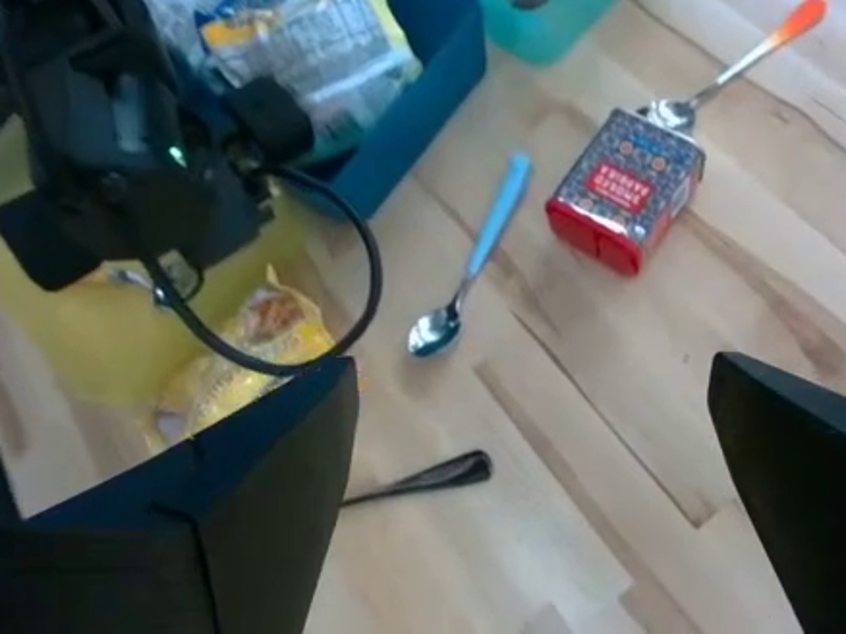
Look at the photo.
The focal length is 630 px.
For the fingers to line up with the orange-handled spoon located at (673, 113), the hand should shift 113 mm to the right.
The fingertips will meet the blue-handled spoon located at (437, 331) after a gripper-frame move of 43 mm to the left, 116 mm down and 270 mm forward.
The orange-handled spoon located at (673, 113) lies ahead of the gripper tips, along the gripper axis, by 338 mm.
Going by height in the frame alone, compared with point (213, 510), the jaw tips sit higher.
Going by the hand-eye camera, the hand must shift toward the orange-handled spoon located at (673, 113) up.
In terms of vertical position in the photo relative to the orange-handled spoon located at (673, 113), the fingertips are further down.
